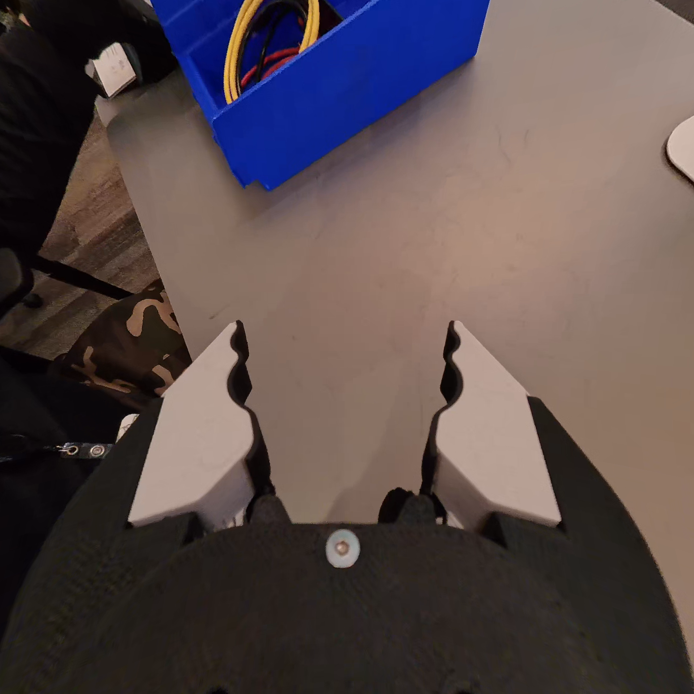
The z-distance from the camera to point [631, 608] is 1.8 inches.
The camera's distance to point [357, 333] comes out to 11.1 inches.
The range from the camera to point [344, 71] is 10.1 inches.
